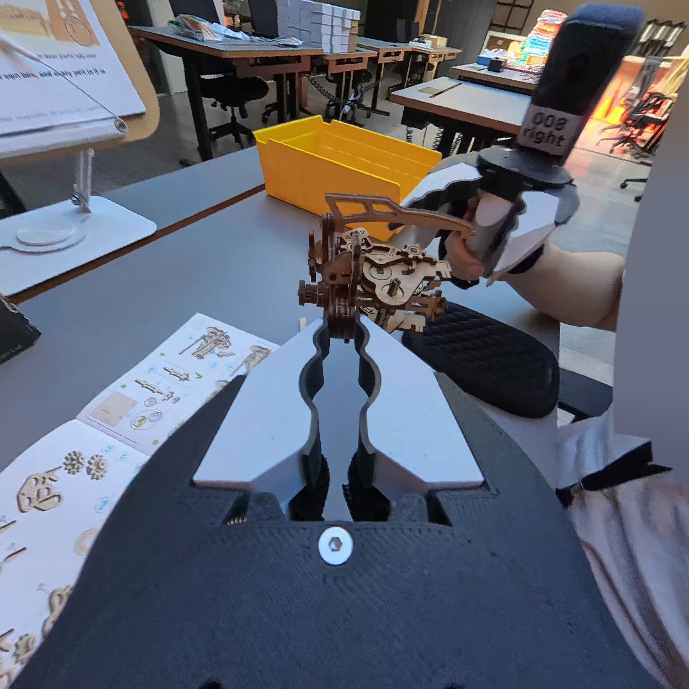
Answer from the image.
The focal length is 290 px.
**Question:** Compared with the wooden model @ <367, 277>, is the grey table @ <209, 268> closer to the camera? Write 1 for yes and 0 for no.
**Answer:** 0

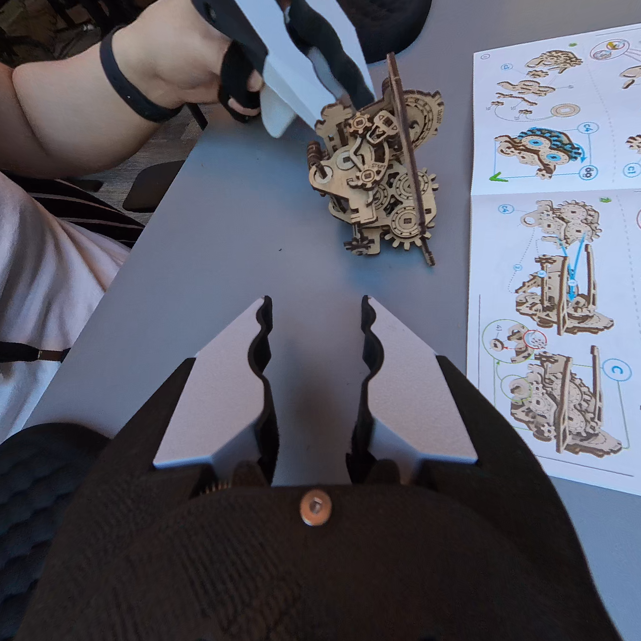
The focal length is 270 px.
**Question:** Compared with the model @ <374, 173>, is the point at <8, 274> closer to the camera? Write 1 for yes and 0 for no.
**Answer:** 0

